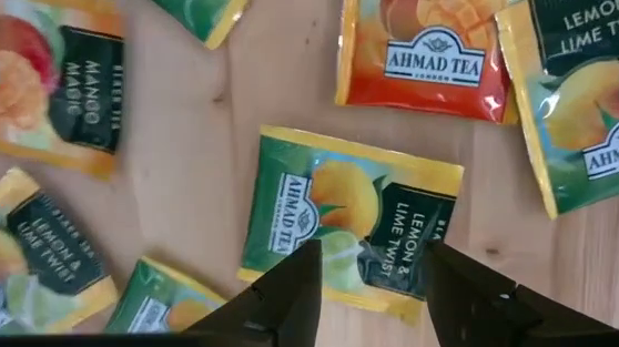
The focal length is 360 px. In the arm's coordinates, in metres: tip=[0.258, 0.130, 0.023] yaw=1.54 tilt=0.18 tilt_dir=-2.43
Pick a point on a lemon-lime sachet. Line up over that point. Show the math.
Lemon-lime sachet: pixel (349, 225)
Spot straight below the gripper: (382, 228)
Error right in the picture ≈ -0.013 m
Error up in the picture ≈ 0.001 m
Picture right, in the arm's axes = (cos(yaw), sin(yaw)) = (cos(1.54), sin(1.54)) = (0.031, 1.000)
Picture up, in the arm's axes = (-sin(yaw), cos(yaw)) = (-1.000, 0.031)
Move = error right × picture right + error up × picture up = -0.013 × (0.031, 1.000) + 0.001 × (-1.000, 0.031) = (-0.001, -0.013) m
Goal = tip + move = (0.258, 0.130) + (-0.001, -0.013) = (0.257, 0.117) m
Distance to move = √((-0.001)² + (-0.013)²) = 0.013 m
Lined up already (within 0.02 m)? 0.013 < 0.02, so yes
